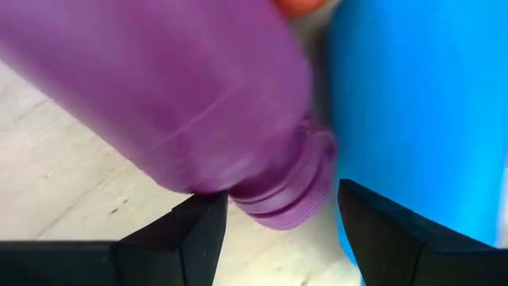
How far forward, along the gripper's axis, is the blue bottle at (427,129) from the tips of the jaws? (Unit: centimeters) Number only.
2.5
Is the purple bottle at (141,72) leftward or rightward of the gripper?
left
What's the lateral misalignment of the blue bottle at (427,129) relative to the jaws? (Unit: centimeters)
right by 7.5
